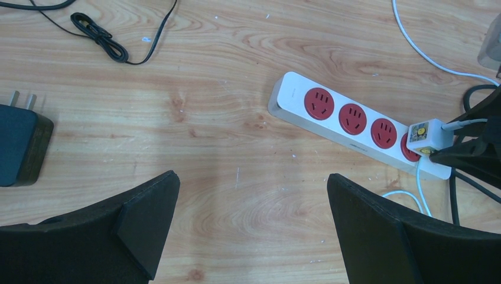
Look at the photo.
Imagine looking back at the camera from the far side of the scene. Would the black adapter at pixel [18, 145] be on your right or left compared to the plug at pixel [428, 135]?
Answer: right
Suppose the black adapter at pixel [18, 145] is moved to where the plug at pixel [428, 135] now sits. Which way does it go in the image, left or right?
Answer: right
